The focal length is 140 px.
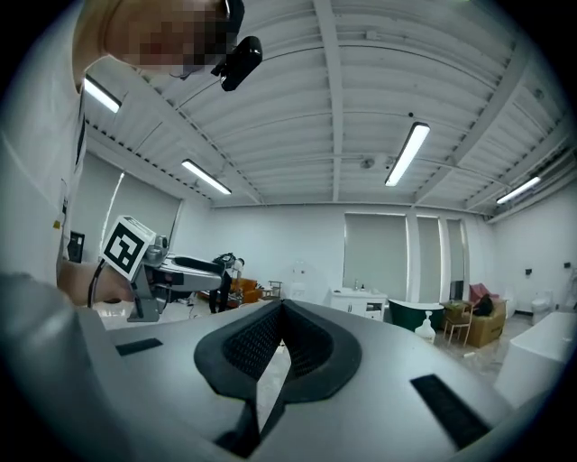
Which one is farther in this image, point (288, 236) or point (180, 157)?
point (288, 236)

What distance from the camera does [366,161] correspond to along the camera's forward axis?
4.684 ft

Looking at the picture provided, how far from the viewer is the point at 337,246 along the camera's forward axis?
9.195ft

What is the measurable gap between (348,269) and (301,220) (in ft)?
4.89

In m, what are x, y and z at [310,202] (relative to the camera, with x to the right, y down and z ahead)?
(0.506, -0.628, 2.971)

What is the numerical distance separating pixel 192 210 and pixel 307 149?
3.31 meters

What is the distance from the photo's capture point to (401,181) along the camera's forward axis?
6.674 feet

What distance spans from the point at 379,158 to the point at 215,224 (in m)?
4.08

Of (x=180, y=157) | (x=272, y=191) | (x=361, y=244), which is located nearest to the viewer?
(x=180, y=157)

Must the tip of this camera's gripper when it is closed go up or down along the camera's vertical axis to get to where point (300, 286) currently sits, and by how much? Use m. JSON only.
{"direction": "down", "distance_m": 0.987}

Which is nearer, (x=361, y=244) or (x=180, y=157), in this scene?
(x=180, y=157)

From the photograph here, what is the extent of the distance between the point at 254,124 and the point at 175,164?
200.8 cm

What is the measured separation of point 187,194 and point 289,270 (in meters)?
3.25

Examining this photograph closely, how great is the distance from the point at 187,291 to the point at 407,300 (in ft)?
11.86

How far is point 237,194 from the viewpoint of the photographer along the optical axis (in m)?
3.37

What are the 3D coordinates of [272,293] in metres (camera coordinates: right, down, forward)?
(-0.327, 1.364, 2.789)

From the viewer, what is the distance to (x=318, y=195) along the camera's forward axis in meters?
2.96

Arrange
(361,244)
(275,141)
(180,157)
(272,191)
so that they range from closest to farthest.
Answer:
(275,141)
(180,157)
(361,244)
(272,191)

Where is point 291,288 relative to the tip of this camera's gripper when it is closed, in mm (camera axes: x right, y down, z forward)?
(78, 1018, 2316)

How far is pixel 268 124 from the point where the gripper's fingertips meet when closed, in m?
1.90

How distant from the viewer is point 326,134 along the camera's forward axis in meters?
1.48

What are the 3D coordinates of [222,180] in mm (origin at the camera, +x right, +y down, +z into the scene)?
(-1441, -1116, 2726)

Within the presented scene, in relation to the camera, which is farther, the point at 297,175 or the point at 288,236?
the point at 288,236

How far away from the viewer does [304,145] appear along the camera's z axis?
5.627ft

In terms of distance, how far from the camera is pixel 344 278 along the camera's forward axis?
2.64 metres

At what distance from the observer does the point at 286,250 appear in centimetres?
304.1

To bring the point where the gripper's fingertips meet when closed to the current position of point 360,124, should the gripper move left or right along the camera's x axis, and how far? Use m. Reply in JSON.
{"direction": "right", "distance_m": 0.846}
